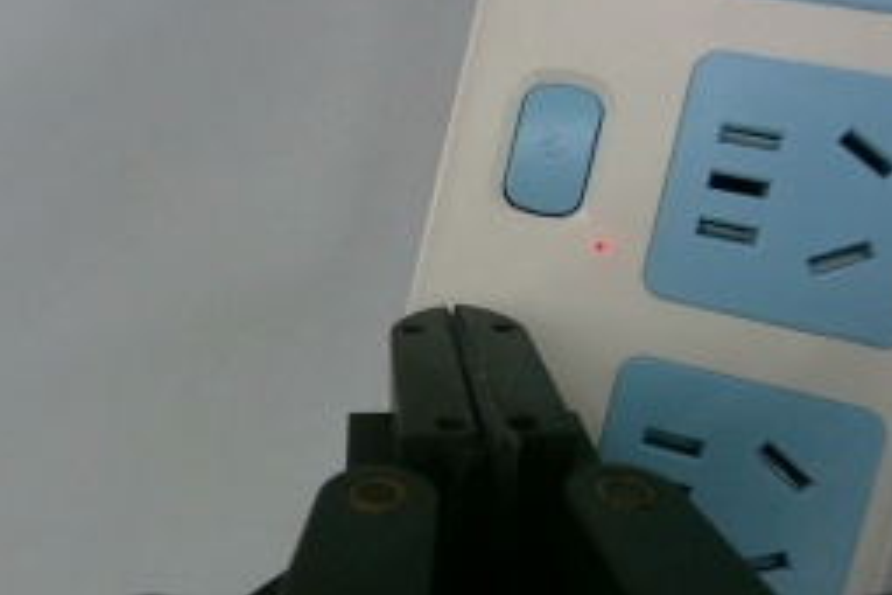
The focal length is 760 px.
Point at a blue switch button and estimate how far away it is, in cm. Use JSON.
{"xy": [557, 124], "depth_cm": 10.7}
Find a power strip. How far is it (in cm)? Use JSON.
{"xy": [739, 85], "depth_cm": 10.1}
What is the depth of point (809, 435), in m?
0.10
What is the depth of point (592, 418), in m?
0.11
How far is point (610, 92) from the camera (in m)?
0.11
